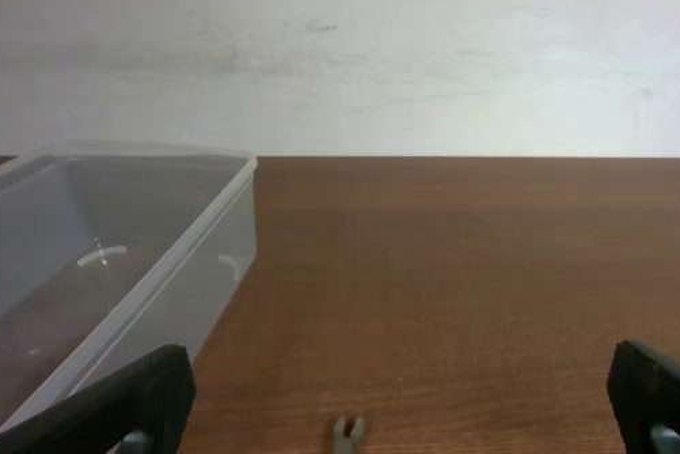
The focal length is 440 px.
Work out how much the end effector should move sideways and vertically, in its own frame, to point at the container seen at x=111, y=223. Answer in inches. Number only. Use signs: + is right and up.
(-11.0, -4.8)
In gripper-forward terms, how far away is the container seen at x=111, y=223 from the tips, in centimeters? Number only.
29.7
